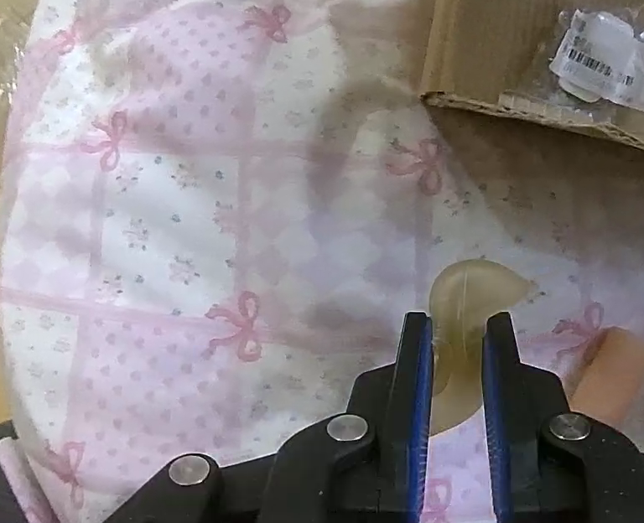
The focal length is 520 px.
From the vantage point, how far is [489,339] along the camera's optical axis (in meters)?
0.104

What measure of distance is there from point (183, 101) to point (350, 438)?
0.147 m

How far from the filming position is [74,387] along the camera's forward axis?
0.573 ft

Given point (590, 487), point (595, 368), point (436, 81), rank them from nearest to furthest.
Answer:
1. point (590, 487)
2. point (436, 81)
3. point (595, 368)

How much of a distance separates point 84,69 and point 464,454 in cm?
22.8

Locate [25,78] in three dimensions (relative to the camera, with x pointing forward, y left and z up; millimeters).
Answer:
(233, 166, 87)

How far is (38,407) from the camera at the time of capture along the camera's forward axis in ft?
0.564

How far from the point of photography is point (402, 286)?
0.576ft

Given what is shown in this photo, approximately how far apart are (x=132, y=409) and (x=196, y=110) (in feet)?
0.361

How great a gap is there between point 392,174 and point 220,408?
0.103m

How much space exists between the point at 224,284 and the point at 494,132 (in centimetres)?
11.3

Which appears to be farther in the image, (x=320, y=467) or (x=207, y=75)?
(x=207, y=75)

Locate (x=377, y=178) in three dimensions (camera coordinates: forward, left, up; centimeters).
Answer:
(17.8, -1.9, 2.9)

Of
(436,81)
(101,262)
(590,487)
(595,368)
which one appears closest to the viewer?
(590,487)

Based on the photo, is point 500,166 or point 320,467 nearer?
point 320,467

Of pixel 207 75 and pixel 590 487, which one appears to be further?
pixel 207 75

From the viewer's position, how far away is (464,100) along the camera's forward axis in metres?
0.106

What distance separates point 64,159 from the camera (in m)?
0.194

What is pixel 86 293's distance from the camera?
0.608 feet

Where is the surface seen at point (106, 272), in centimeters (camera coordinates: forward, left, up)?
(18.6, 8.4, -0.6)

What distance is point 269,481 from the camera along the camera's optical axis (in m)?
0.072

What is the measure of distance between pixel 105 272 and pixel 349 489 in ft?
0.473

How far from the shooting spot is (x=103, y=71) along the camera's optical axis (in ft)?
0.677
